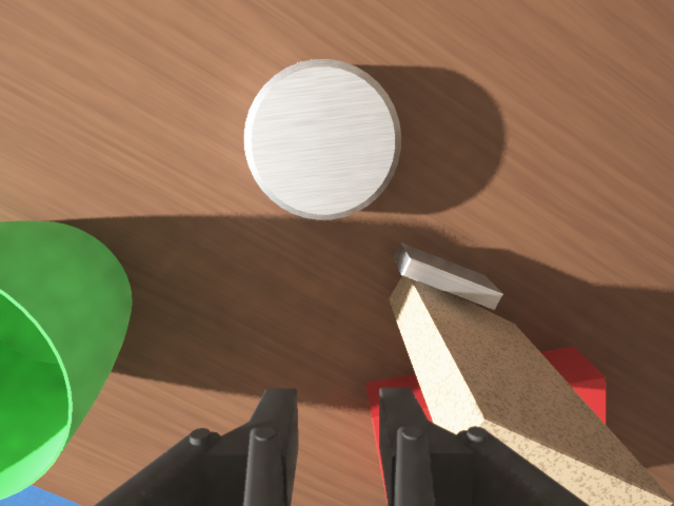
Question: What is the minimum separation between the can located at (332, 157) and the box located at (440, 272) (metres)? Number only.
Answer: 0.04

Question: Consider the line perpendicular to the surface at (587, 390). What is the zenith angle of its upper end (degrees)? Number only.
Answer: 0

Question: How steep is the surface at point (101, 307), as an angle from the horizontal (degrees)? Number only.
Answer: 84

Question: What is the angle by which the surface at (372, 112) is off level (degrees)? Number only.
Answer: 0

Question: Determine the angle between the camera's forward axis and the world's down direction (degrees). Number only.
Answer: 17

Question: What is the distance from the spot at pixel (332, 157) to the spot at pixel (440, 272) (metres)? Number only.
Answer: 0.09

